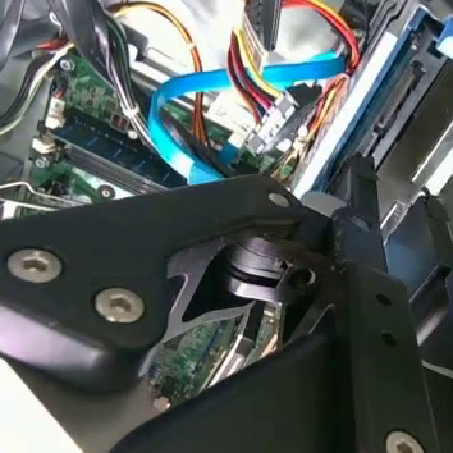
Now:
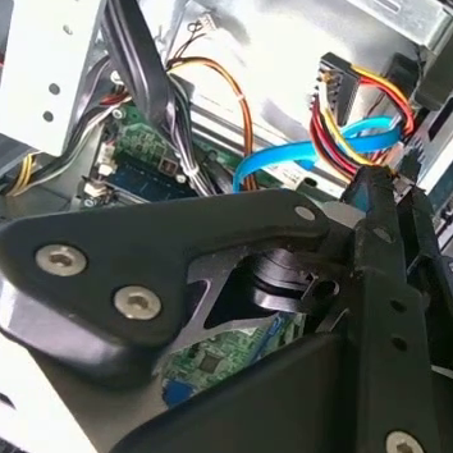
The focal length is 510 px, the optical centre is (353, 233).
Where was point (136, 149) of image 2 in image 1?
[87, 104]
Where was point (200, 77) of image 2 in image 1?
[150, 26]
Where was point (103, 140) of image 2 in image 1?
[51, 93]
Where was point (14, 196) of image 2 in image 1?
out of view
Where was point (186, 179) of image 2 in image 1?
[138, 136]
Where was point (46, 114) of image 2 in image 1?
out of view
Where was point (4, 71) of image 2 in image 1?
out of view
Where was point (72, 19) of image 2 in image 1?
out of view
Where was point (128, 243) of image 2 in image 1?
on the gripper
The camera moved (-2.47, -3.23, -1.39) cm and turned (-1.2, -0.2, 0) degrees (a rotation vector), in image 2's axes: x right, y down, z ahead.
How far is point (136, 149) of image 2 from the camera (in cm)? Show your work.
Match in image 1: (87, 104)
Lens distortion: small
Without the rotation = (87, 104) rotated by (1.2, 0.2, 0) degrees = (88, 93)
Disparity in y = 93 − 149 = -56 px
Pixels from centre = 93 − 233 = -140 px
Depth = (focal length × move down − pixels from centre × move ahead) ÷ disparity = (510 × (-3.23) − (-140) × (-1.39)) ÷ (-56) = (-1647.3 − 194.6) ÷ (-56) = -1841.9 ÷ (-56) = 32.9 cm
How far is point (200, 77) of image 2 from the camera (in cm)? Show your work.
Match in image 1: (150, 26)
Lens distortion: small
Without the rotation = (150, 26) rotated by (1.2, 0.2, 0) degrees = (150, 14)
Disparity in y = 14 − 77 = -63 px
Pixels from centre = 14 − 233 = -219 px
Depth = (focal length × move down − pixels from centre × move ahead) ÷ disparity = (510 × (-3.23) − (-219) × (-1.39)) ÷ (-63) = (-1647.3 − 304.41) ÷ (-63) = -1951.71 ÷ (-63) = 31.0 cm
